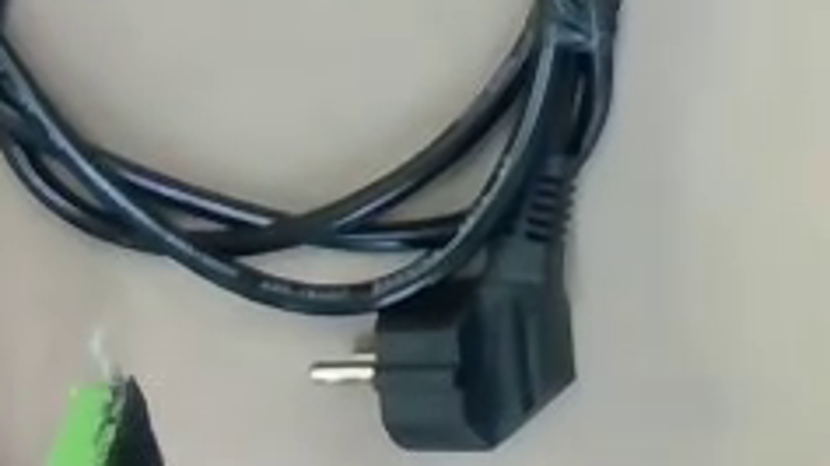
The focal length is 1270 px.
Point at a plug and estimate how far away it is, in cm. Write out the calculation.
Location: (471, 355)
Endpoints: (444, 281), (546, 401)
Apparent size = √((546 − 444)² + (401 − 281)²) = 157 px
True size ≈ 3.3 cm
Distance from the camera = focal length × true size ÷ apparent size = 1270 × 3.3 ÷ 157 = 26.7 cm
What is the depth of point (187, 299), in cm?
28.3
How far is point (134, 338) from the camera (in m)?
0.285
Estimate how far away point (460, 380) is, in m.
0.249
